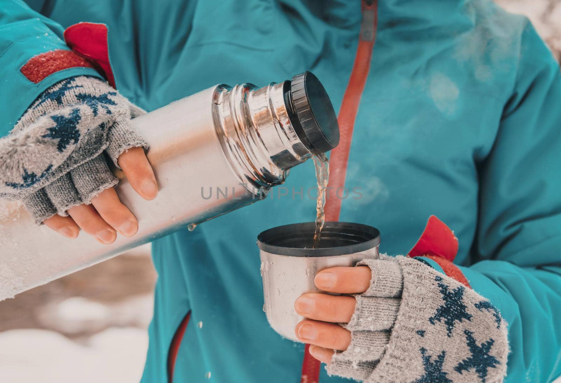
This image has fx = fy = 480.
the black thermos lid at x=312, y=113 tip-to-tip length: 5 cm
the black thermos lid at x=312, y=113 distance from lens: 31 cm
